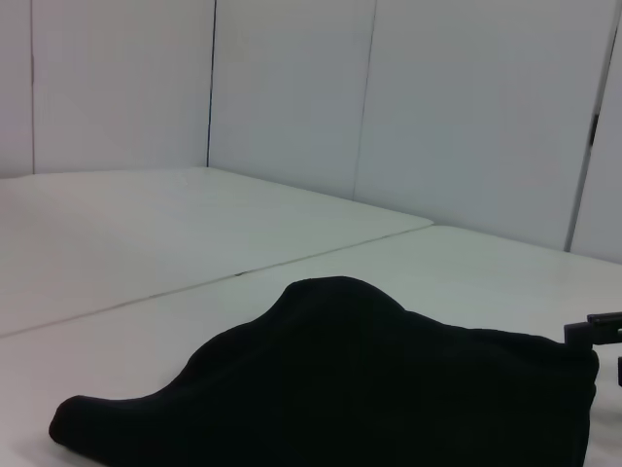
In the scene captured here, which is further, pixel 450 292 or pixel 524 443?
pixel 450 292

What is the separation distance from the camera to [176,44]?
3.843 feet

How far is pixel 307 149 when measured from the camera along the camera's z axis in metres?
1.146

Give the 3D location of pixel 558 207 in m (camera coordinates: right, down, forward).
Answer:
(0.377, -0.044, 0.886)

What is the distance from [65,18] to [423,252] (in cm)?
70.8

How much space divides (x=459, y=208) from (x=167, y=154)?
0.601 meters

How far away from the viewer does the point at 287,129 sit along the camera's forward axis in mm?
1167

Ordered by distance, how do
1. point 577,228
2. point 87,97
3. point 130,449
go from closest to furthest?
point 130,449 < point 577,228 < point 87,97

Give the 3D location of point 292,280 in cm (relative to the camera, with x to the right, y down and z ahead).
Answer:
(-1.3, 4.5, 61.3)

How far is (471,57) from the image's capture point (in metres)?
0.935

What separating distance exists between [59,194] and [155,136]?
1.094 ft

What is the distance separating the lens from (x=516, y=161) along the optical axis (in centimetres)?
91.4

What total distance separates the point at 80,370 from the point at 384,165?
752mm

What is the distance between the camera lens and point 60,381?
375 millimetres

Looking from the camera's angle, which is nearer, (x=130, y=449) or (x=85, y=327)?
(x=130, y=449)

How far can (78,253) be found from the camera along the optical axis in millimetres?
627

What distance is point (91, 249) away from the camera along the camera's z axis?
647 millimetres
